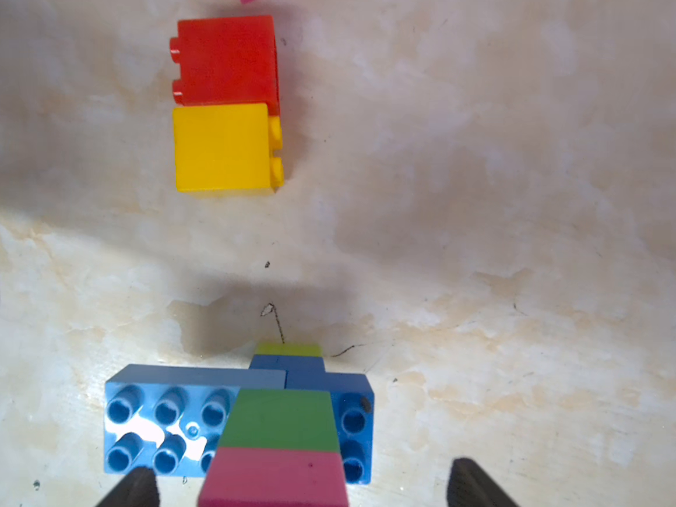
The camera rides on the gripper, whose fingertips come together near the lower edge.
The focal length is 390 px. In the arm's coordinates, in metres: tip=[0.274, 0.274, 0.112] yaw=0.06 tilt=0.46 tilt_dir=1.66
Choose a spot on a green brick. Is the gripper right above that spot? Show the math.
Green brick: at (281, 420)
Spot straight below the gripper: (304, 487)
Error right in the image: about -0.007 m
Error up in the image: about 0.008 m
Image right, in the arm's axes = (cos(yaw), sin(yaw)) = (cos(0.06), sin(0.06)) = (0.998, 0.060)
Image up, in the arm's axes = (-sin(yaw), cos(yaw)) = (-0.060, 0.998)
Move = error right * image right + error up * image up = -0.007 * (0.998, 0.060) + 0.008 * (-0.060, 0.998) = (-0.007, 0.008) m
Goal = tip + move = (0.274, 0.274) + (-0.007, 0.008) = (0.267, 0.282) m
Length of the move = sqrt((-0.007)^2 + 0.008^2) = 0.011 m
Lined up (within 0.02 m)? 0.011 < 0.02, so yes
